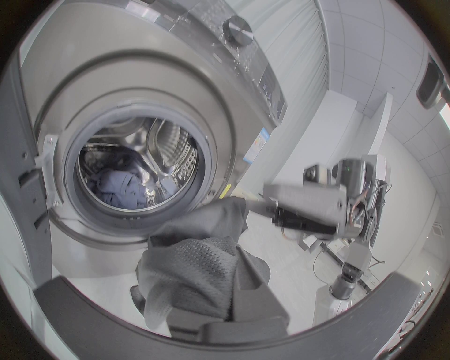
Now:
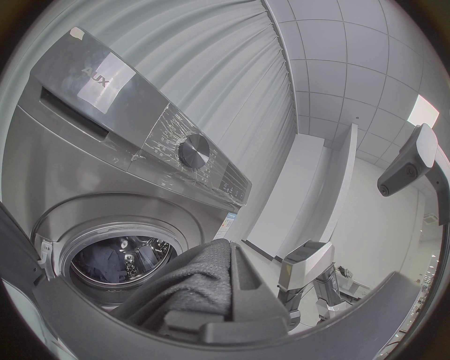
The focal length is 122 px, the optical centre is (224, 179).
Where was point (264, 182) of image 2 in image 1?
[288, 134]
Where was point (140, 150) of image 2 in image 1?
[186, 13]
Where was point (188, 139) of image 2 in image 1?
[233, 17]
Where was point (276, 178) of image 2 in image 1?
[301, 133]
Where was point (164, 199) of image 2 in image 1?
[202, 74]
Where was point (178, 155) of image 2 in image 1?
[222, 29]
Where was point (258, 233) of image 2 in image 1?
hidden
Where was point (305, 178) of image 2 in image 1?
[331, 138]
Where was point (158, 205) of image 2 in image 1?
[193, 83]
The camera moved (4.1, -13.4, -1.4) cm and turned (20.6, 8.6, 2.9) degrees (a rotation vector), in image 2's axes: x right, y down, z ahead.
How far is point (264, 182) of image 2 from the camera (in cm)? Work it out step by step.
Match in image 1: (288, 134)
Lens distortion: too large to triangulate
Estimated depth ≈ 200.0 cm
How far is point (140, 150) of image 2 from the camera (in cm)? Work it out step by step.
Match in image 1: (186, 13)
Lens distortion: too large to triangulate
Estimated depth ≈ 14.3 cm
